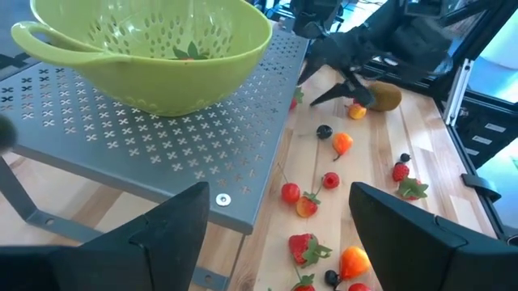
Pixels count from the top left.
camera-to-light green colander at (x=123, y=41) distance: 0.218 m
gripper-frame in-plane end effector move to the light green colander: left 0.126 m and up 0.065 m
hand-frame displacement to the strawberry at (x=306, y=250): right 0.038 m, down 0.145 m and forward 0.130 m
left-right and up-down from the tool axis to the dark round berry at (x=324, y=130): right 0.097 m and down 0.068 m
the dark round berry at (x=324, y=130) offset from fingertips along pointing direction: 0.330 m
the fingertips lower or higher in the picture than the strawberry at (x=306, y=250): higher
